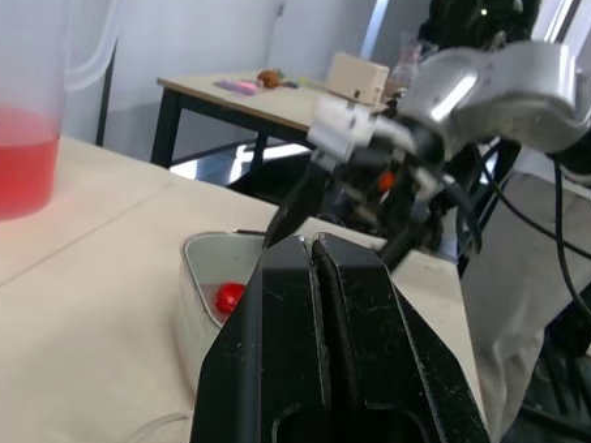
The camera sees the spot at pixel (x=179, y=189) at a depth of 69.5 cm.
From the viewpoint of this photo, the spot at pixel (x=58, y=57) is 50.5 cm away.
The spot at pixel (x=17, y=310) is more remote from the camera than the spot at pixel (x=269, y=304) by 32.0 cm.
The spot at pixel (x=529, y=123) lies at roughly 34.8 cm from the camera.
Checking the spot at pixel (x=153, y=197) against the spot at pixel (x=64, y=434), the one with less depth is the spot at pixel (x=64, y=434).
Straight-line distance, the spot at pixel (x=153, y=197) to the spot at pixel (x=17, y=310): 28.6 cm.
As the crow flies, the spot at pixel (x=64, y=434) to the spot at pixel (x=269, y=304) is 29.3 cm.
